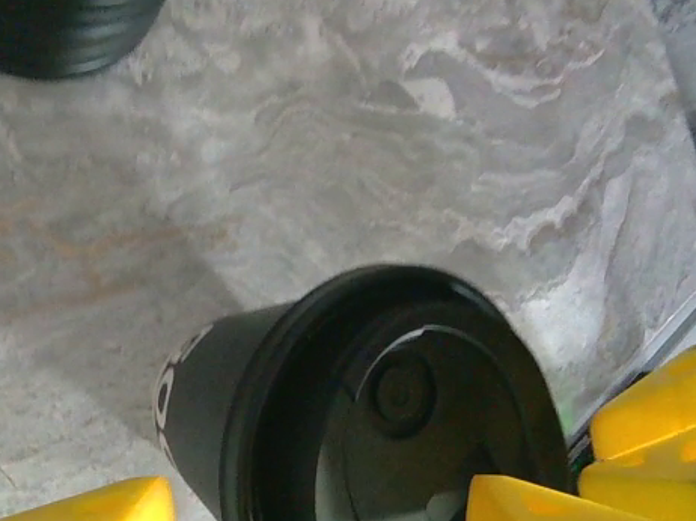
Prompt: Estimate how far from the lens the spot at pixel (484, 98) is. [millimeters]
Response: 321 millimeters

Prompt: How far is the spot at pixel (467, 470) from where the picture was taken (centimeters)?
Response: 12.8 centimeters

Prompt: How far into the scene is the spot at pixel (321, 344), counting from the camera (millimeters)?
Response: 120 millimeters

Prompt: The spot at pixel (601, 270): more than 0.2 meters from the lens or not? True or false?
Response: true

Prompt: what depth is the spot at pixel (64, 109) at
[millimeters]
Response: 200 millimeters

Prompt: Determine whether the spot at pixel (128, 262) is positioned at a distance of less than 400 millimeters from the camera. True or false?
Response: true

